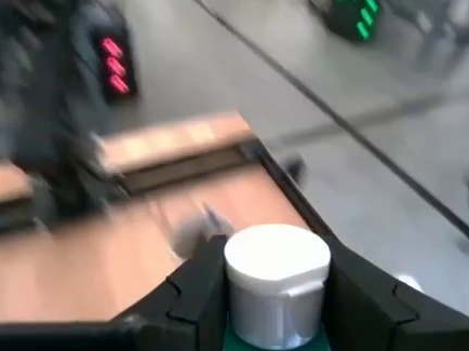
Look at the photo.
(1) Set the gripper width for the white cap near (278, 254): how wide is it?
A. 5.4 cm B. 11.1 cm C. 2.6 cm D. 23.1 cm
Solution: C.
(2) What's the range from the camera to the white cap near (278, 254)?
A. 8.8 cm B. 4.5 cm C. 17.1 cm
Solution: A.
